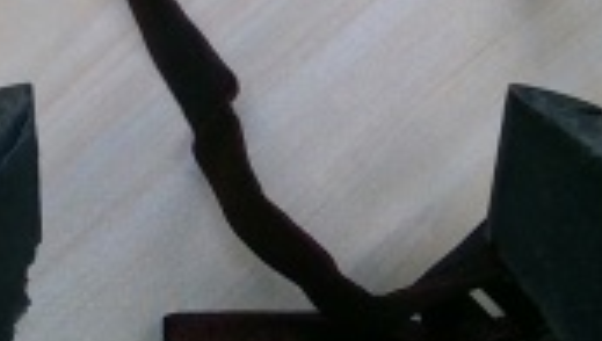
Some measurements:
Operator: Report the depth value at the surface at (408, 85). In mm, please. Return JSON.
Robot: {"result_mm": 164}
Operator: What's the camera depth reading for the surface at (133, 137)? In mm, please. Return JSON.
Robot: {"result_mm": 156}
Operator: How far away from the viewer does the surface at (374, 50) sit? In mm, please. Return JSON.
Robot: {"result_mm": 166}
